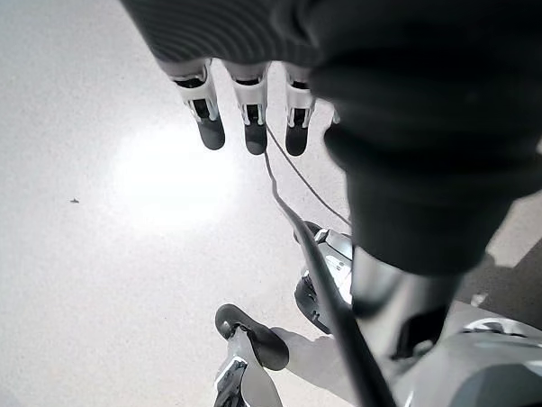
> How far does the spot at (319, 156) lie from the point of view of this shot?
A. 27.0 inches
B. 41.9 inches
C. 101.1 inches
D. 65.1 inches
A. 27.0 inches
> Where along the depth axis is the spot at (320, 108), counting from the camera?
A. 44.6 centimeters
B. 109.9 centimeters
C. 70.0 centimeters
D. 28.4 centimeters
C. 70.0 centimeters
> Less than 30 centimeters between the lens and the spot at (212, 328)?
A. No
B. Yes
A. No
